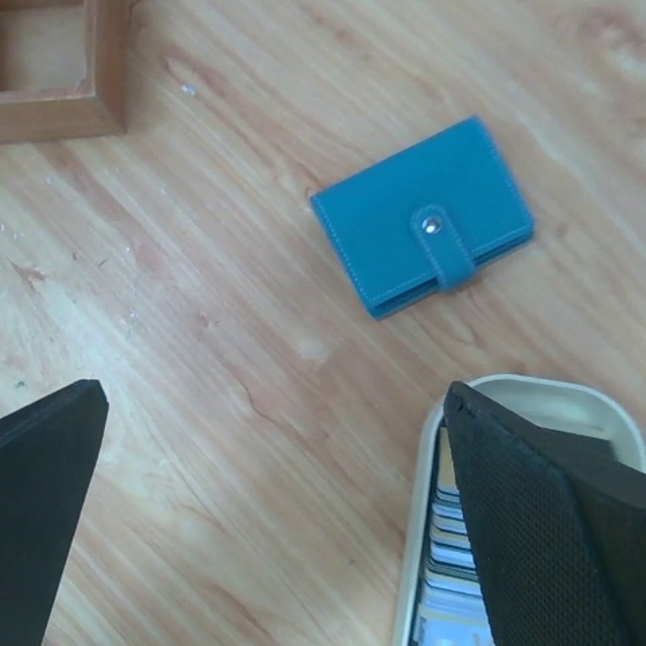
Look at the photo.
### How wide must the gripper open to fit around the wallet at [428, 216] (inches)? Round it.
Around 4 inches across.

